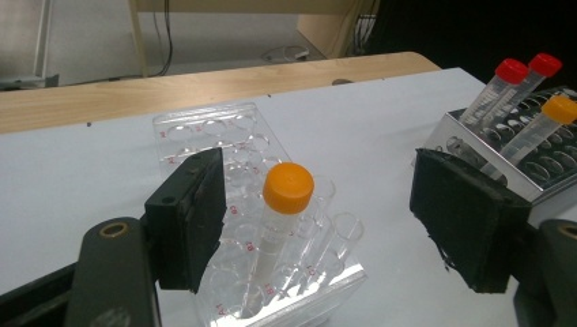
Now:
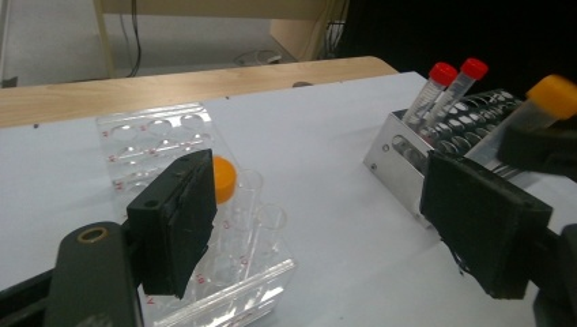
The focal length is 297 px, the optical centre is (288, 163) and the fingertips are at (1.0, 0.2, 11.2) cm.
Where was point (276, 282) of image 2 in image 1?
[345, 294]
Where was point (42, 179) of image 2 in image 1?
[97, 177]
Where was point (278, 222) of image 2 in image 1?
[352, 233]
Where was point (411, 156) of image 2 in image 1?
[468, 157]
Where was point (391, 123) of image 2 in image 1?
[446, 123]
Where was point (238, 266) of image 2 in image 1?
[306, 276]
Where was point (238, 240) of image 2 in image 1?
[304, 249]
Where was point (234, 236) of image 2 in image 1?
[299, 244]
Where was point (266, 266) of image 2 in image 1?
[335, 277]
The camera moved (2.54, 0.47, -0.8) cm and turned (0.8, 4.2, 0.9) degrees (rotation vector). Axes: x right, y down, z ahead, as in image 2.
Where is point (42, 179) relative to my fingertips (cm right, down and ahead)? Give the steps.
Same point in image 1: (97, 177)
Lens distortion: small
Without the rotation = (97, 177) rotated by (-0.8, -4.2, -0.9) degrees = (65, 185)
Parallax in x = 65 - 42 = 23 px
Pixels from centre = 65 - 288 = -223 px
Depth = (focal length × move right - pixels from centre × move ahead) / parallax = (297 × 2.54 - (-223) × (-0.8)) / 23 = (754.38 - 178.4) / 23 = 575.98 / 23 = 25.0 cm
Right of the camera ≈ -20.9 cm
Down from the camera ≈ 1.3 cm
From the fingertips = (right, down, depth) - fingertips = (-20.9, 1.3, 25.0) - (1.0, 0.2, 11.2) = (-21.9, 1.1, 13.8) cm
Between the fingers? no
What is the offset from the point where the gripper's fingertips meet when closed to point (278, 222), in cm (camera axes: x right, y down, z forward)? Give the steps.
Same point in image 1: (352, 233)
Lens distortion: small
Without the rotation = (352, 233) rotated by (-0.8, -4.2, -0.9) degrees = (331, 236)
Parallax in x = 331 - 278 = 53 px
Pixels from centre = 331 - 288 = 43 px
Depth = (focal length × move right - pixels from centre × move ahead) / parallax = (297 × 2.54 - 43 × (-0.8)) / 53 = (754.38 - (-34.4)) / 53 = 788.78 / 53 = 14.9 cm
Right of the camera = (x - centre x) × depth / focal length = (278 - 288) × 14.9 / 297 = -0.5 cm
Down from the camera = (y - centre y) × depth / focal length = (222 - 163) × 14.9 / 297 = 3.0 cm
From the fingertips = (right, down, depth) - fingertips = (-0.5, 3.0, 14.9) - (1.0, 0.2, 11.2) = (-1.5, 2.8, 3.7) cm
Between the fingers? no
